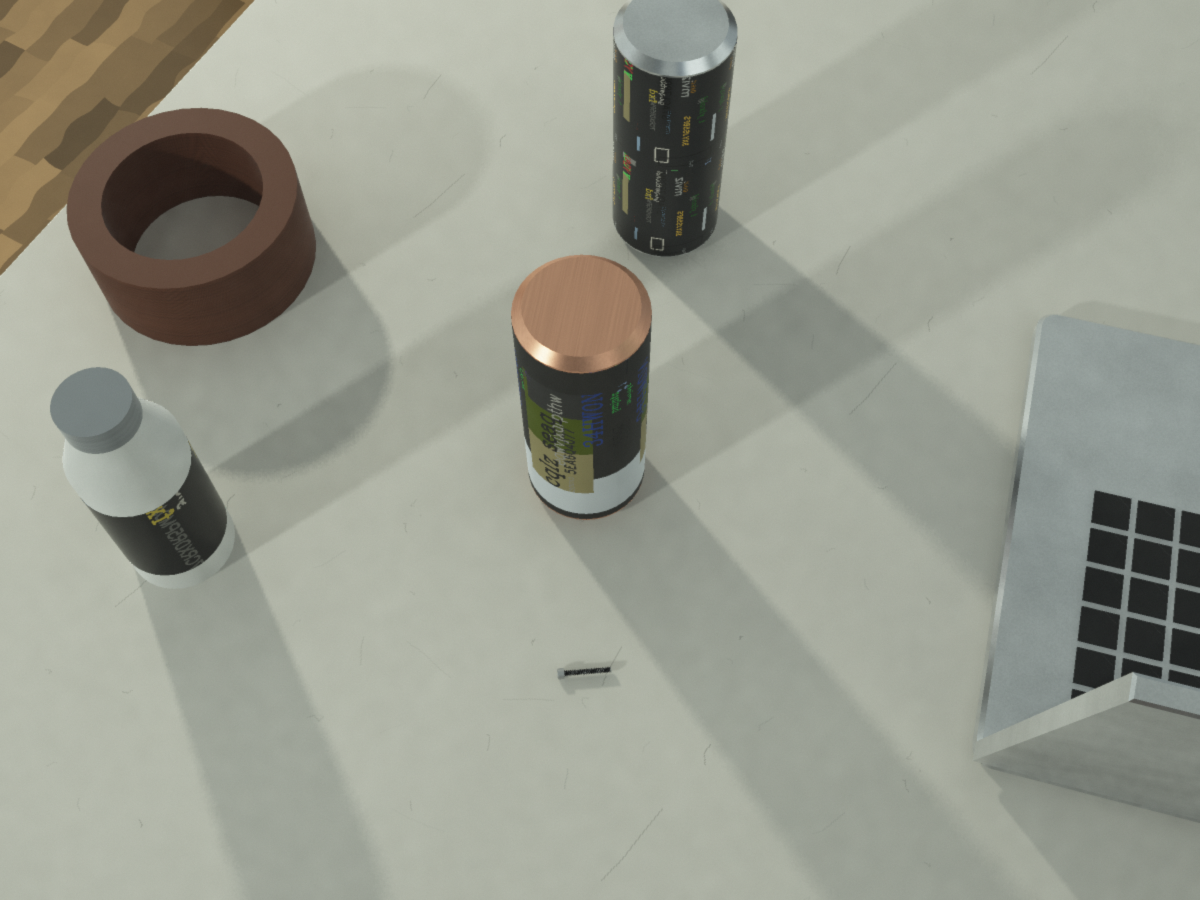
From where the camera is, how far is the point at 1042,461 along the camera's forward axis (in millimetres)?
615

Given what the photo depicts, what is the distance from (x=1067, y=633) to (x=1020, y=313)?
0.561 ft

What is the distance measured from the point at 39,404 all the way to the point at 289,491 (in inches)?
5.20

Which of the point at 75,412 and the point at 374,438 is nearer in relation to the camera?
the point at 75,412

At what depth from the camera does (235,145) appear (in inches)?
26.05

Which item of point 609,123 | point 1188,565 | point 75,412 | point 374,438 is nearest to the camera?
point 75,412

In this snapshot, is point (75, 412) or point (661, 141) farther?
point (661, 141)

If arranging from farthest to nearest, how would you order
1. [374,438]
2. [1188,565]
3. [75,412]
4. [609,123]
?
[609,123] → [374,438] → [1188,565] → [75,412]

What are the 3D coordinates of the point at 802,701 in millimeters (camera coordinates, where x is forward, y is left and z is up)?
(575, -85, -106)

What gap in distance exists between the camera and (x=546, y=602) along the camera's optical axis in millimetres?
597

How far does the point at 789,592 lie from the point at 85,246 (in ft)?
1.176

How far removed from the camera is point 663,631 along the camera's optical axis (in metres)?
0.590

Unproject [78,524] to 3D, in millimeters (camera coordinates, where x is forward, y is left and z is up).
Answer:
(616, 235, -34)

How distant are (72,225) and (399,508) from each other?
8.02 inches

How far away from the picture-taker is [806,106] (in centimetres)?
73.1

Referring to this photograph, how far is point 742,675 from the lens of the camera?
58.0 centimetres

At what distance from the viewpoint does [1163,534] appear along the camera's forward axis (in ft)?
1.956

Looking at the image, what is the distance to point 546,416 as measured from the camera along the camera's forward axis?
1.764 feet

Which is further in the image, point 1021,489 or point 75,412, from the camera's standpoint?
point 1021,489

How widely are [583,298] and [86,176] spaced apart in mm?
286

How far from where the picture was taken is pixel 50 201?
174.6cm

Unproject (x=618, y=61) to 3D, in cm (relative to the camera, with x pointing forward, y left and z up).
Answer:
(58.3, -0.8, 16.6)

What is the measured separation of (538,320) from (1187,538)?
0.305m
